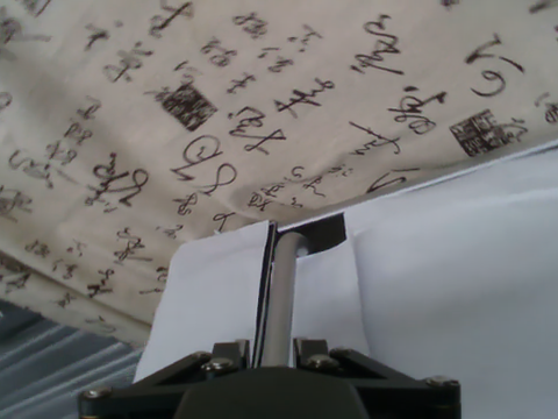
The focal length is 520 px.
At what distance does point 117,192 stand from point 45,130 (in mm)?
66

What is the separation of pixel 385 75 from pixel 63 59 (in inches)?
8.36

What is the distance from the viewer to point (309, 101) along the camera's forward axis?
0.356 metres

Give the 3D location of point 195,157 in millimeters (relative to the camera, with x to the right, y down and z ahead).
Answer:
(-62, -38, 388)

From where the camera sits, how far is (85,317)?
0.493 metres

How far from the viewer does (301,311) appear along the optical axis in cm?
31.4

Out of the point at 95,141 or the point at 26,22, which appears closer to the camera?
the point at 26,22

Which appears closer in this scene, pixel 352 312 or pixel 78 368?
pixel 352 312

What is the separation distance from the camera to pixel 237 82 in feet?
1.157

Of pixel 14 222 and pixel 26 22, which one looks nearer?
pixel 26 22

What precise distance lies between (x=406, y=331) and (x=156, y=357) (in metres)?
0.163

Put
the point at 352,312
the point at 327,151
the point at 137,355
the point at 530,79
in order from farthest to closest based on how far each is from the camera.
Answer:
1. the point at 137,355
2. the point at 327,151
3. the point at 530,79
4. the point at 352,312

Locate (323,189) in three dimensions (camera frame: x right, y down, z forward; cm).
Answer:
(3.4, -1.6, 40.0)

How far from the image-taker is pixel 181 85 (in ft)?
1.173

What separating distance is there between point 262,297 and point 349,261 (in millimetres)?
63

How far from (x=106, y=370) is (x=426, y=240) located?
0.448 m

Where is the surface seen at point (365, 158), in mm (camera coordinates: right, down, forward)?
(63, -37, 382)

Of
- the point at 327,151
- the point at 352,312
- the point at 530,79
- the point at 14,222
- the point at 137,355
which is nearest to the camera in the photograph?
the point at 352,312

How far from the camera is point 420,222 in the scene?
324 millimetres

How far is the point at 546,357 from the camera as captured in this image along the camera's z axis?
0.242 metres

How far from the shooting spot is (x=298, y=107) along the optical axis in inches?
14.19

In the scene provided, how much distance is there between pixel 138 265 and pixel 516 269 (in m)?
0.311

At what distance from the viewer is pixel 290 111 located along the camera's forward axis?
36.3cm
